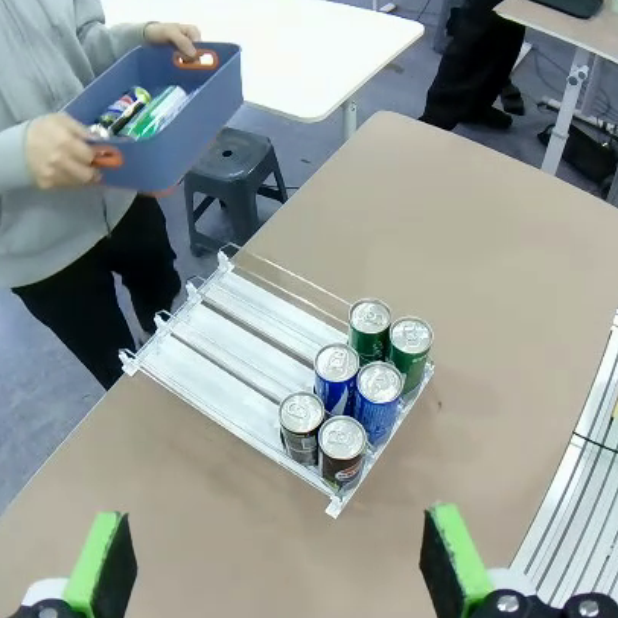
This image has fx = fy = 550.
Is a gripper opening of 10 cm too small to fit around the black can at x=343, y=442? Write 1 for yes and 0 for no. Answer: 0
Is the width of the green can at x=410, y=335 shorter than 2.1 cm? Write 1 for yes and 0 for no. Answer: 0
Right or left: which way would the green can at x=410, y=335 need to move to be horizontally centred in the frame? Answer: Left
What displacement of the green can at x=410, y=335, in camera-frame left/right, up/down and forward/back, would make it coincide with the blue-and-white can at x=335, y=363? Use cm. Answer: Left 8.9 cm, down 3.1 cm, back 1.2 cm
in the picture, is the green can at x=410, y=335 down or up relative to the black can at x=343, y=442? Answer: Up
